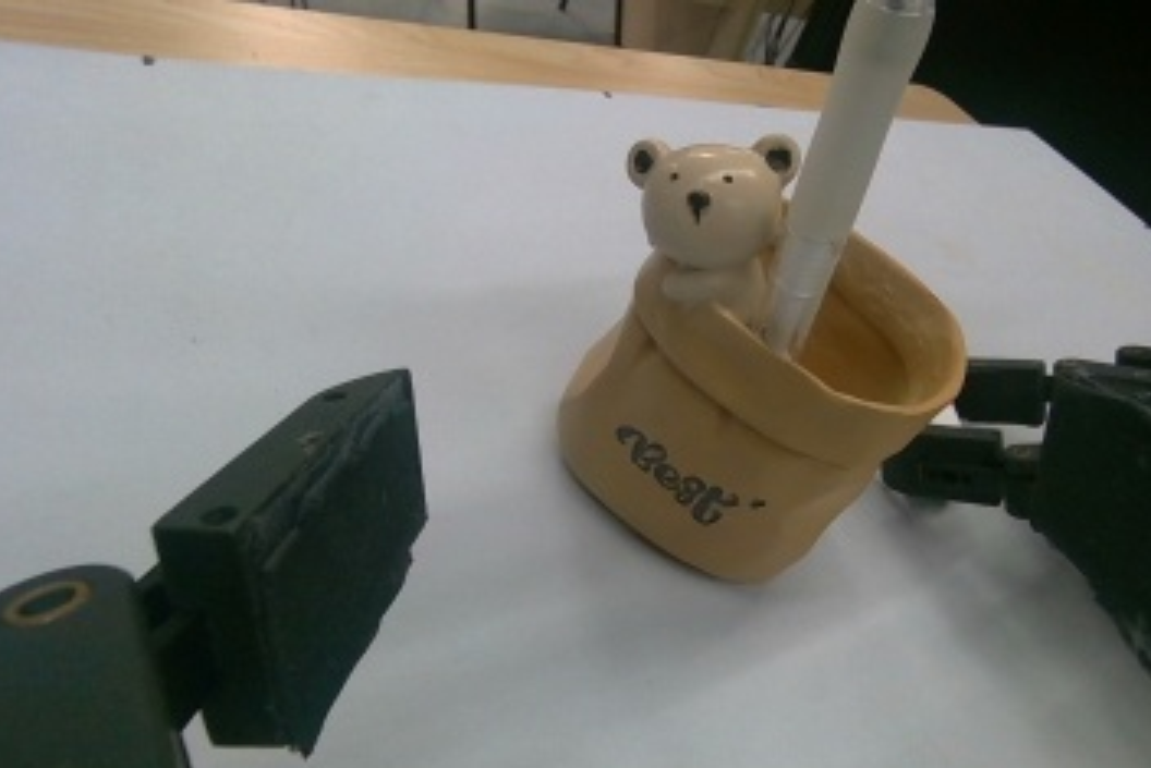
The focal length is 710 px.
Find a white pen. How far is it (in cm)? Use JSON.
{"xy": [887, 53], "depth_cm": 10.1}
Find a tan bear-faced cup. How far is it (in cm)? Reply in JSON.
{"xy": [727, 442], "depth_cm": 15.9}
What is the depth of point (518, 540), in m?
0.185
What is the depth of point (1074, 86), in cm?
107.6
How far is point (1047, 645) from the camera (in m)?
0.219
